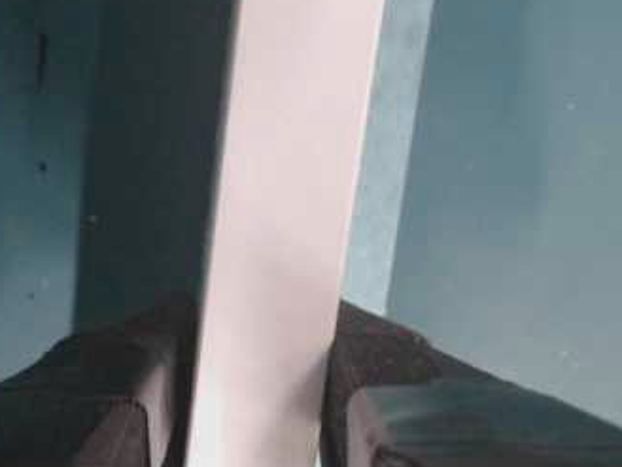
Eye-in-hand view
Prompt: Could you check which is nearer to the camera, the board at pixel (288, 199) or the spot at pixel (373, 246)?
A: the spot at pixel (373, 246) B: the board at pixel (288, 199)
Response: B

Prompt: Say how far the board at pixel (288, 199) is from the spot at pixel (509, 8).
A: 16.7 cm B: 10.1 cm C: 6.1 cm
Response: C

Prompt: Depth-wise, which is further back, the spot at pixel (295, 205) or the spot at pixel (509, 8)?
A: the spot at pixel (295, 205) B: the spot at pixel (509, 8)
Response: B

